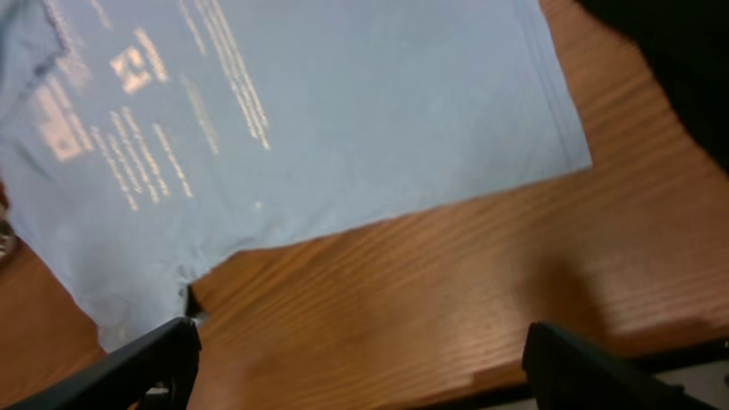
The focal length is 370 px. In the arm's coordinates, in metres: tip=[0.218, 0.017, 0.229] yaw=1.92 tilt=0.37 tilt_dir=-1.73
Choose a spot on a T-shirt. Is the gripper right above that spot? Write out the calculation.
T-shirt: pixel (231, 125)
Spot straight below the gripper: (453, 180)
Gap right in the image ~ -0.223 m
Gap up in the image ~ 0.040 m
Image right, in the arm's axes = (cos(yaw), sin(yaw)) = (cos(1.92), sin(1.92)) = (-0.342, 0.940)
Image up, in the arm's axes = (-sin(yaw), cos(yaw)) = (-0.940, -0.342)
Move = gap right * image right + gap up * image up = -0.223 * (-0.342, 0.940) + 0.040 * (-0.940, -0.342) = (0.039, -0.223) m
Target = tip + move = (0.218, 0.017) + (0.039, -0.223) = (0.257, -0.206) m
Distance to move = sqrt(0.039**2 + (-0.223)**2) = 0.226 m
Lined up (within 0.02 m)? 0.226 >= 0.02, so no
